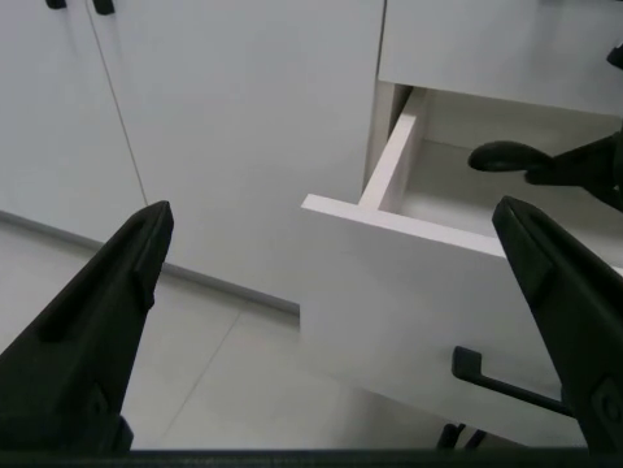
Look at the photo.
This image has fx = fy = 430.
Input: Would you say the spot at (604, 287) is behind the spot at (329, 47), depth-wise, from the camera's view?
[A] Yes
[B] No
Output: B
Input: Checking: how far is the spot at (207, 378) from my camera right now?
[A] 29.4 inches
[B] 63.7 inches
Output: A
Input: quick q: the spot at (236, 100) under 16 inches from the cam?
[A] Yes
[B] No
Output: B
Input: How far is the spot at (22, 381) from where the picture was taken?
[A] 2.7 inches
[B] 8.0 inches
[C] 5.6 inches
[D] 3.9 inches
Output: A
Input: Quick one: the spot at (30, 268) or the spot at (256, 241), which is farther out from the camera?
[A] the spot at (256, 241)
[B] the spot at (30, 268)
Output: B
